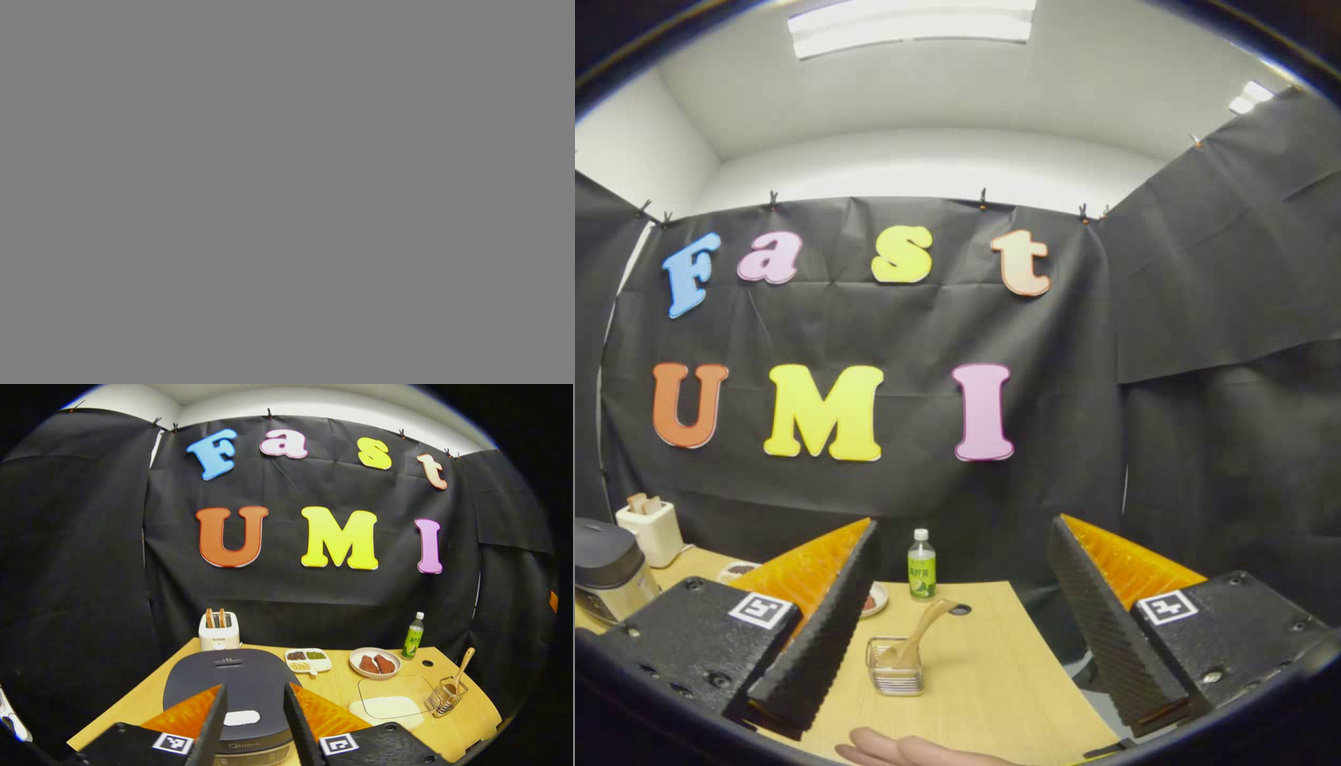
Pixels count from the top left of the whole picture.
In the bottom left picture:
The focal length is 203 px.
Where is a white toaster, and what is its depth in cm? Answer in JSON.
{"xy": [219, 630], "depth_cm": 60.6}
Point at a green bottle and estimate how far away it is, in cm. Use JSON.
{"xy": [412, 636], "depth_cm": 62.3}
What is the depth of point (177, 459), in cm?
77.6
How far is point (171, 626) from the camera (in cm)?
97.9
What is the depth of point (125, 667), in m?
0.793
